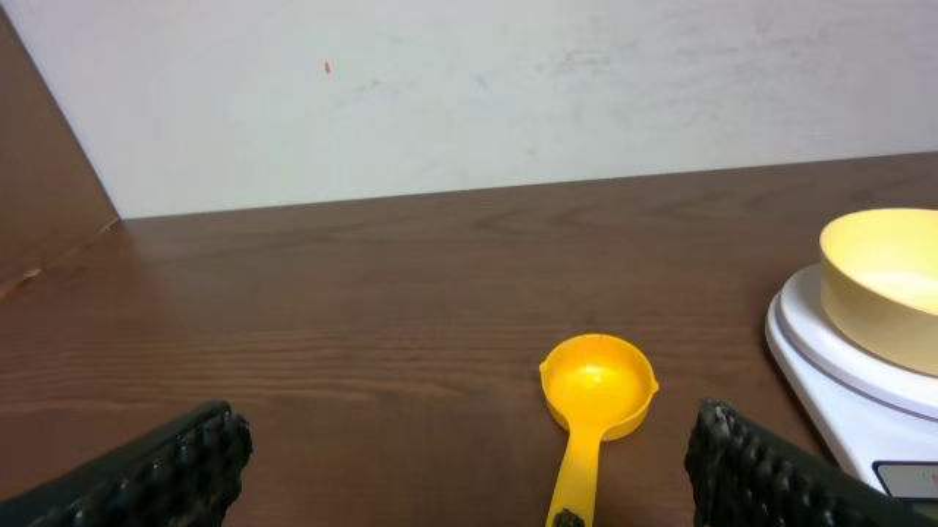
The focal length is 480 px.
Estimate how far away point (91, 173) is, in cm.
63.8
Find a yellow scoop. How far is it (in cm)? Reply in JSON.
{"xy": [597, 375], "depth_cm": 29.2}
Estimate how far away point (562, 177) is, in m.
0.606
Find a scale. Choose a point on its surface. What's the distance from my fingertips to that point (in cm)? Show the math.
Where the fingertips would meet: at (466, 432), depth ≈ 9.5 cm
Scale: at (868, 400), depth ≈ 25.0 cm
Forward = object depth − fingertip depth = 25.0 − 9.5 = 15.5 cm
Right of the fingertips ≈ 21.2 cm
Down from the fingertips ≈ 3.9 cm
Total distance = √(forward² + right² + down²) = √(15.5² + 21.2² + 3.9²) = 26.5 cm
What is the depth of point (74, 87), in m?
0.585
